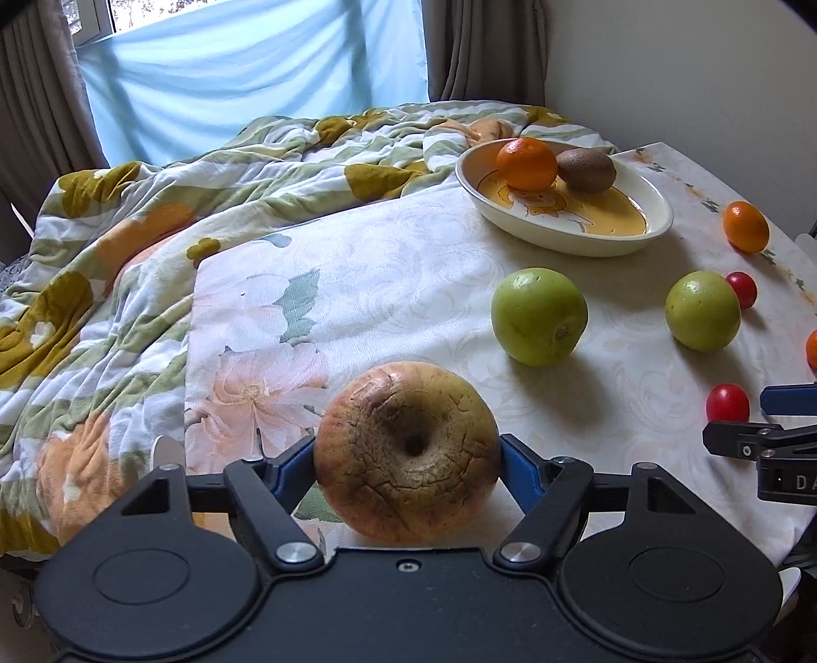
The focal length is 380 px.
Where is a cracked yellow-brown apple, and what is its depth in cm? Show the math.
Location: (407, 445)
Edge pixels: (324, 494), (489, 410)
Size in pixels = √((489 - 324)² + (494 - 410)²) = 185 px
Real size ≈ 6.2 cm
Depth = focal length · real size / size in pixels = 380 · 6.2 / 185 = 12.7 cm
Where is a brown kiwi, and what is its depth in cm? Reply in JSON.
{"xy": [585, 169], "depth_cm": 28.8}
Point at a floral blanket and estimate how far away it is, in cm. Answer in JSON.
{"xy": [95, 323], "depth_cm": 55.3}
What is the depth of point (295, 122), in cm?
97.3
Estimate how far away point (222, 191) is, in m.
0.70
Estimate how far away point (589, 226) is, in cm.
27.7
